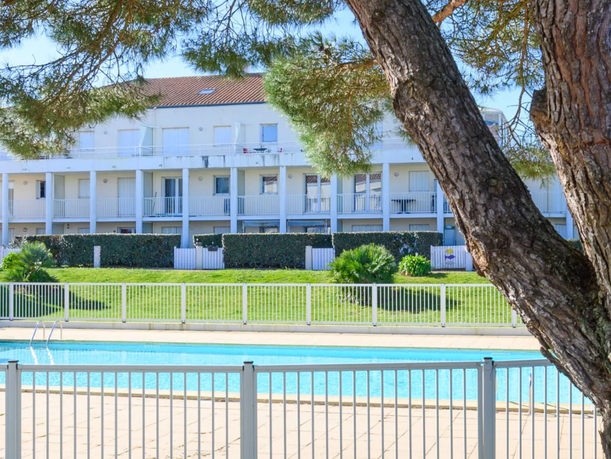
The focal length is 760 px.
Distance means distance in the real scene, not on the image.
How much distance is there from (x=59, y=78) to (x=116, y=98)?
0.76m

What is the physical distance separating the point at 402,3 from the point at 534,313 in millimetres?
1879

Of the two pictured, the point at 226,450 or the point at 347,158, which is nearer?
the point at 226,450

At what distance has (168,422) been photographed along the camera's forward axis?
8.84 meters

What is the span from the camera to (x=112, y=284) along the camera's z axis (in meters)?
19.3

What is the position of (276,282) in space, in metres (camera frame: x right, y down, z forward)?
(-0.97, 1.76, 25.70)

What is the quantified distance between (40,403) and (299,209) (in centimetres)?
2588

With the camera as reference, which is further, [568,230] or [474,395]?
[568,230]

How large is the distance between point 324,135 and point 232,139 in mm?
29925

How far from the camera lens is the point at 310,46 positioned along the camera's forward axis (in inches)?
350

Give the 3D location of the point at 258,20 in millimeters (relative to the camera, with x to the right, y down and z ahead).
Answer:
(-544, -2424, 8906)

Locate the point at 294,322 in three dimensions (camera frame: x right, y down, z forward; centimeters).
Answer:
(-27, 229, 1877)

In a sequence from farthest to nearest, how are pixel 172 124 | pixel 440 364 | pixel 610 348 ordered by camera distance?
pixel 172 124 > pixel 440 364 > pixel 610 348

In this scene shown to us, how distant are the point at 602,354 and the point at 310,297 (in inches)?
587

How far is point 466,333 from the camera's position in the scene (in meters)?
17.6

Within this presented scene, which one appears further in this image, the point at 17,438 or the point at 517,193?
the point at 17,438

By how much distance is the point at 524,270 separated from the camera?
402 centimetres

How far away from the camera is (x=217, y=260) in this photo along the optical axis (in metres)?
30.1

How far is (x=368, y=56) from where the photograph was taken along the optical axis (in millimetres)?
8697

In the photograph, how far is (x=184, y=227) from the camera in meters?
36.7

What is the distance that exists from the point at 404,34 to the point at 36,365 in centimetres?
382

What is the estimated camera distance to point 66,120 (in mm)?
8178

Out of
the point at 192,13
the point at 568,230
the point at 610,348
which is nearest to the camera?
the point at 610,348
